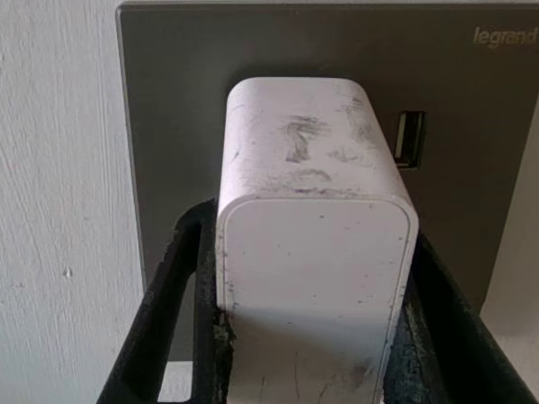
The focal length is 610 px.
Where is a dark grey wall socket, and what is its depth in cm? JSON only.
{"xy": [442, 60], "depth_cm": 12.1}
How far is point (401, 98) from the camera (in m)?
0.125
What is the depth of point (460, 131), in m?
0.129
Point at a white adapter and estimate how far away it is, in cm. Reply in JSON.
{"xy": [319, 223], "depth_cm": 9.2}
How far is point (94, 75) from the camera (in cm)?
12.8
